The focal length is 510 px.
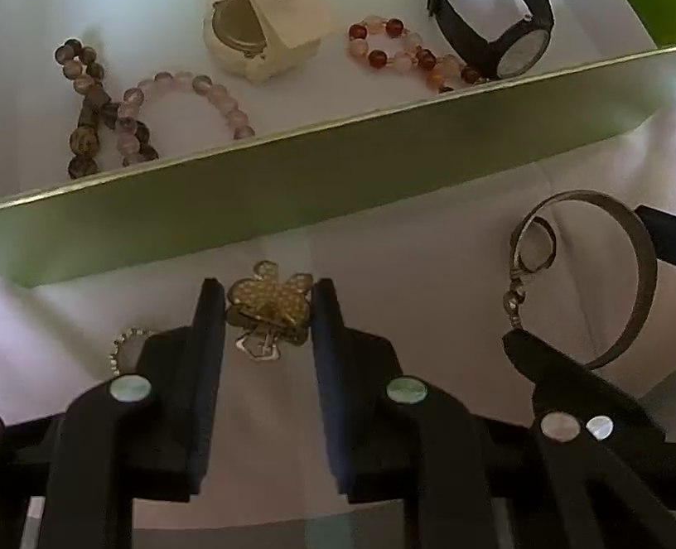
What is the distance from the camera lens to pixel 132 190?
0.368 ft

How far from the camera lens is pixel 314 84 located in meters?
0.19

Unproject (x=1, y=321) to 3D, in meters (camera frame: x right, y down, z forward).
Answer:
(-0.122, 0.024, 0.159)

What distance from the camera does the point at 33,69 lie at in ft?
0.60

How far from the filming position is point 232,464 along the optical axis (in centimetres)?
16.1

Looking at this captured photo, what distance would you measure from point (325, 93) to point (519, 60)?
8.4 centimetres

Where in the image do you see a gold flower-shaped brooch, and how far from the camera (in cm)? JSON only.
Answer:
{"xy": [268, 296], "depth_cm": 12.3}

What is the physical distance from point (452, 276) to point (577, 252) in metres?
0.06

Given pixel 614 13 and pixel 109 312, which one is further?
pixel 614 13

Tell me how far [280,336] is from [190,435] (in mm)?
51

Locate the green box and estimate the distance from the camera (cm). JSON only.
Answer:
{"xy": [264, 209], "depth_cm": 15.1}

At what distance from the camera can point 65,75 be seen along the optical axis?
16.6cm

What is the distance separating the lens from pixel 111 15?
0.630ft

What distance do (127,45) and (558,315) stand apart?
0.690 ft

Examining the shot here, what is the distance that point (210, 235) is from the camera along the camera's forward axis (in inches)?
6.29

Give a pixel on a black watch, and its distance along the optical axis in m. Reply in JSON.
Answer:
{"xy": [497, 11], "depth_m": 0.215}

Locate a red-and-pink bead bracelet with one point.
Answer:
(396, 51)

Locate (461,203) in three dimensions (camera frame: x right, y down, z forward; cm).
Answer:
(4.7, -2.6, 19.0)

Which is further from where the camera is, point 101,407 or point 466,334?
point 466,334

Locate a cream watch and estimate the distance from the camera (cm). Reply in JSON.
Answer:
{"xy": [255, 2], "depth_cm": 14.0}

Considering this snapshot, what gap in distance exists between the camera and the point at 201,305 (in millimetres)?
108

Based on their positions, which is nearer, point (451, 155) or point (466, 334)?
point (451, 155)
